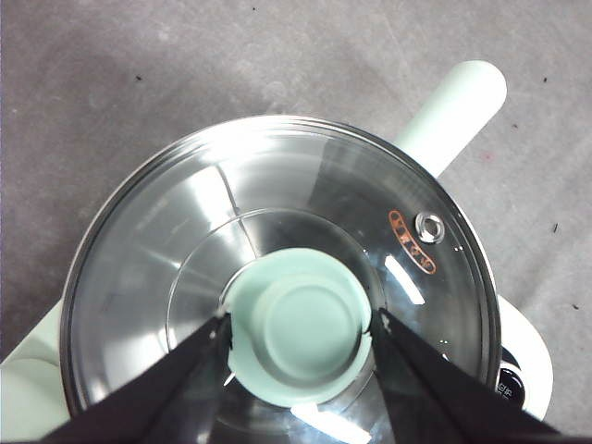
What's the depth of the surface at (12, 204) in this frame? 28.3 cm.
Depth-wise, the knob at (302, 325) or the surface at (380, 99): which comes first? The knob at (302, 325).
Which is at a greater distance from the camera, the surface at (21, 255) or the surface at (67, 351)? The surface at (21, 255).
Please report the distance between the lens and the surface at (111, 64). 30.7 cm.
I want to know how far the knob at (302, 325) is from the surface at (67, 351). 9.0 cm.
